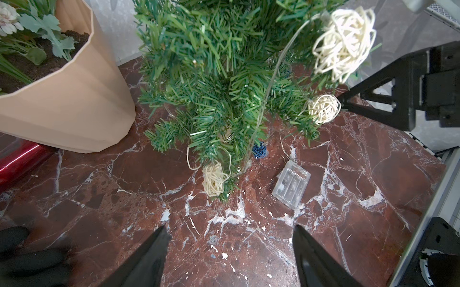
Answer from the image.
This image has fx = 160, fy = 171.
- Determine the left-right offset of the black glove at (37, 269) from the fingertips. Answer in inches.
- 11.2 in left
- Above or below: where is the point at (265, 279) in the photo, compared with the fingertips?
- below
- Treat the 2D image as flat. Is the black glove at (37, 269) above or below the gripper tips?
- below
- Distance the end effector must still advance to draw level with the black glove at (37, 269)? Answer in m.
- around 0.071 m
